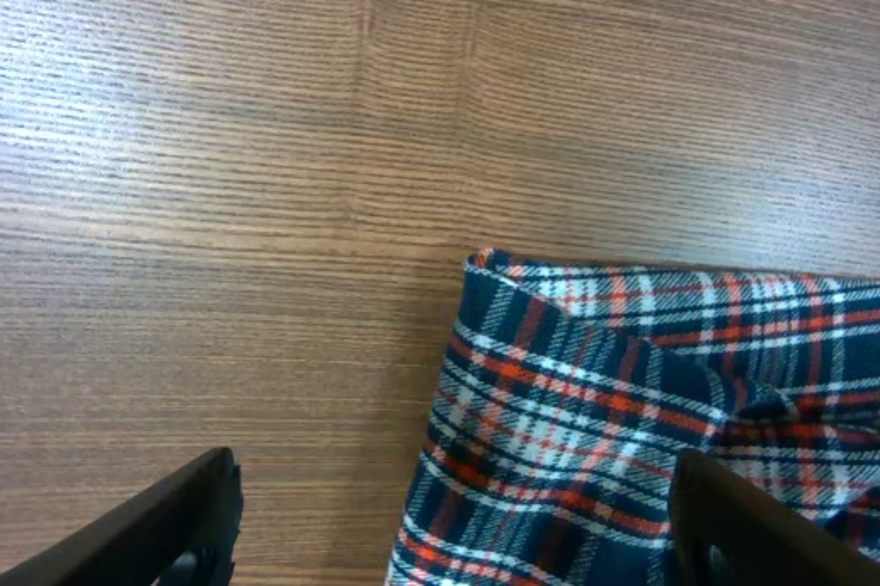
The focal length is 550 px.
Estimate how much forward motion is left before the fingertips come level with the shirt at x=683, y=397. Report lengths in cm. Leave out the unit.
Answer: 8.3
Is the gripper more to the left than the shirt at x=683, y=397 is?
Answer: Yes.
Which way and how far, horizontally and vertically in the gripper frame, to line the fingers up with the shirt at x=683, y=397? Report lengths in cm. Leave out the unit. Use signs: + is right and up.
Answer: [7.8, -4.8]
